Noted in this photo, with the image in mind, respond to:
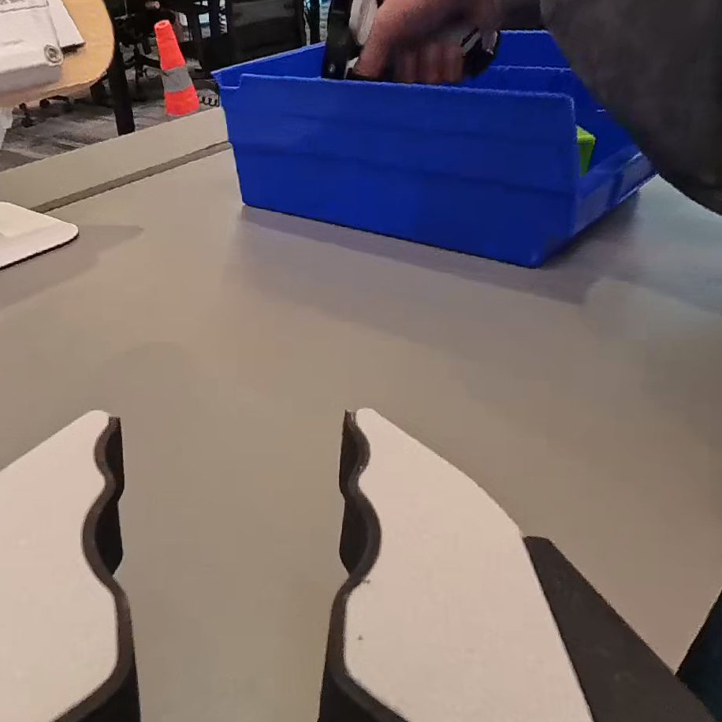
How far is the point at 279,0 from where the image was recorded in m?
3.127

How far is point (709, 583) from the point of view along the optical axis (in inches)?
9.14

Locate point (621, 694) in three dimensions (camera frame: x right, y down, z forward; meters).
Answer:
(0.028, 0.037, 0.071)

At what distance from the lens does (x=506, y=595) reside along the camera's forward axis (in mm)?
83

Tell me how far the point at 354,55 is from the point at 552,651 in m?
0.545

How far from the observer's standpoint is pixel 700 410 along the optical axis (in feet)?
1.053

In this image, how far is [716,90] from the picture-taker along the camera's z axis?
1.263ft

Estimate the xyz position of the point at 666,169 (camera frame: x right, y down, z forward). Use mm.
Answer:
(164, -101, 426)

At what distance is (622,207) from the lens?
54.8 cm

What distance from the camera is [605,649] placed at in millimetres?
77

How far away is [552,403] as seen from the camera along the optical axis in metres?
0.324

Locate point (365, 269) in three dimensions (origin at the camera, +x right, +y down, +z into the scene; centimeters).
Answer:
(-0.4, -5.7, 45.7)

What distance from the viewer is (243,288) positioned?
0.432m
